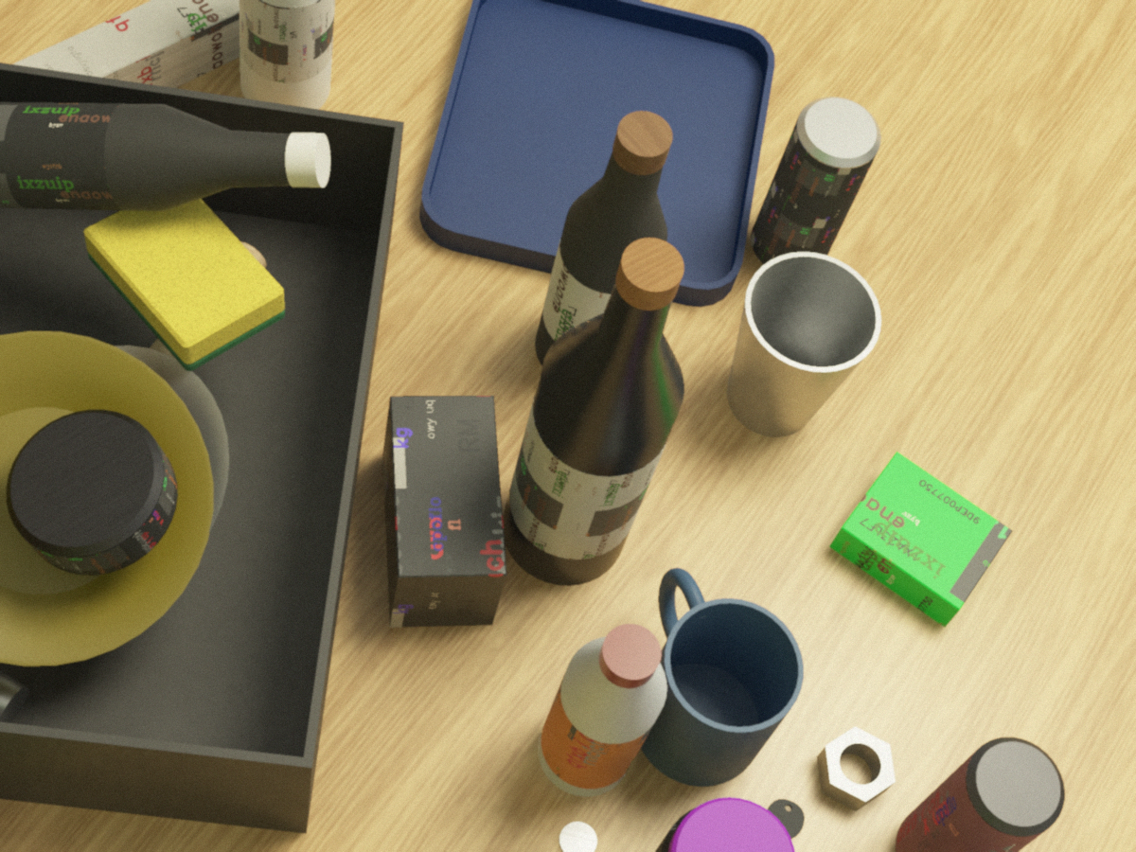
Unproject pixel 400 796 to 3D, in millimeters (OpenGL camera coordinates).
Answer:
(-94, -208, -1081)

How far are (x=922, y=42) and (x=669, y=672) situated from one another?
0.581 m

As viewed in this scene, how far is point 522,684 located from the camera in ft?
3.681

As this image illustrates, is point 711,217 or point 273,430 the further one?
point 711,217

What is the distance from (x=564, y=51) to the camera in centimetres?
133.8

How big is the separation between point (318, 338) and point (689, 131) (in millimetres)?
304

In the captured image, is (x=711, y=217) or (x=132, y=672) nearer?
(x=132, y=672)

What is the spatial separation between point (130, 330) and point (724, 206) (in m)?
0.401

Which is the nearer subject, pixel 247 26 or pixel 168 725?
pixel 168 725

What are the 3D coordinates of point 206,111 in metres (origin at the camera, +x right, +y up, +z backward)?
(-0.215, 0.187, -1.145)

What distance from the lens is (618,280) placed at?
0.915 m

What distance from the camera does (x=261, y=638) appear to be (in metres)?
1.109

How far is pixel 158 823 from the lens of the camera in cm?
105.5

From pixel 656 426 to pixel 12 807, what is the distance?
1.340 ft

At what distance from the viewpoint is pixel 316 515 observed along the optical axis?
1150 millimetres

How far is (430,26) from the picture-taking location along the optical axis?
1.335 m

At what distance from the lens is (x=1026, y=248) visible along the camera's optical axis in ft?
4.330
